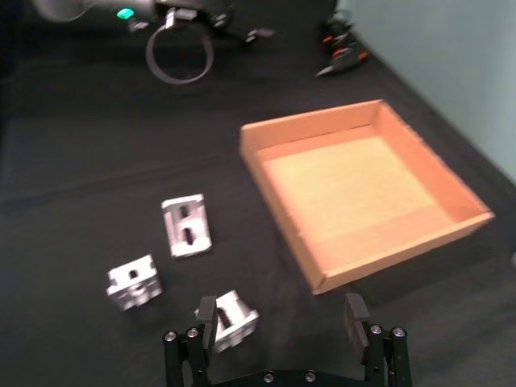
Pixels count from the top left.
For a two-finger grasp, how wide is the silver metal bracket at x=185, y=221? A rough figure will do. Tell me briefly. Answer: roughly 4 cm
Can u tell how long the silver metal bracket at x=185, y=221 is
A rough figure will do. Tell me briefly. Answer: Probably 6 cm.
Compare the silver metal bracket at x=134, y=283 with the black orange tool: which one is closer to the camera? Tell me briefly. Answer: It looks like the silver metal bracket is nearer.
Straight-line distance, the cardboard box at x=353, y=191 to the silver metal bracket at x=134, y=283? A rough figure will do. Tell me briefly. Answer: Around 26 cm, point to point.
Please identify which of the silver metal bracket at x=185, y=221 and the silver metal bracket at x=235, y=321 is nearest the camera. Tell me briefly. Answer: That's the silver metal bracket at x=235, y=321.
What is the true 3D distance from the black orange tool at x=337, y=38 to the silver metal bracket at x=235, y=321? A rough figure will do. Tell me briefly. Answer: approx 49 cm
